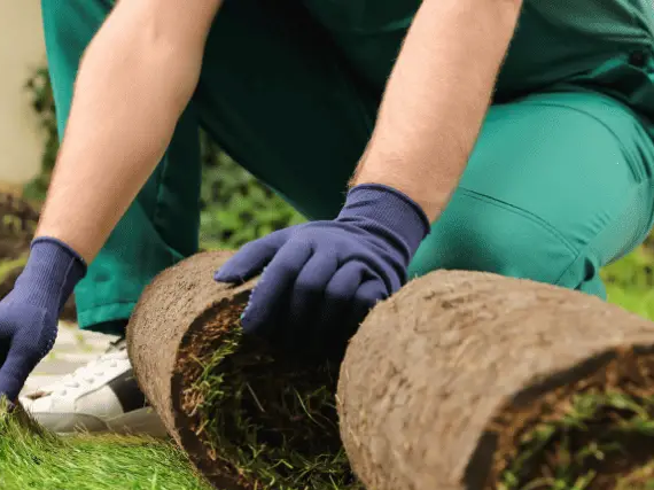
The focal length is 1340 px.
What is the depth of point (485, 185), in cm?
124.7
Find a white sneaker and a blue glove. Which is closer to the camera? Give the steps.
White sneaker: at (96, 399), depth ≈ 136.5 cm
Blue glove: at (329, 269), depth ≈ 100.3 cm
Compare the depths: 100.3 < 136.5
Closer to the camera: blue glove
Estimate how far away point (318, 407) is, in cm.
108.6
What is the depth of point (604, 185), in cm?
126.1
